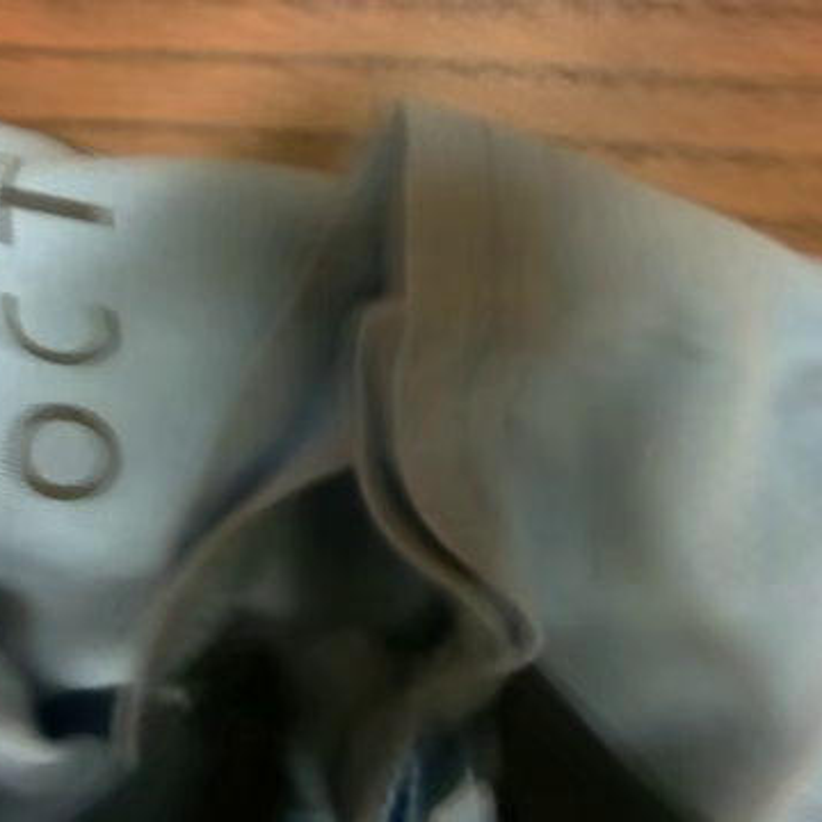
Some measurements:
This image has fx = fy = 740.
The gap from the gripper tips to the cloth at [713, 464] is around five centimetres.
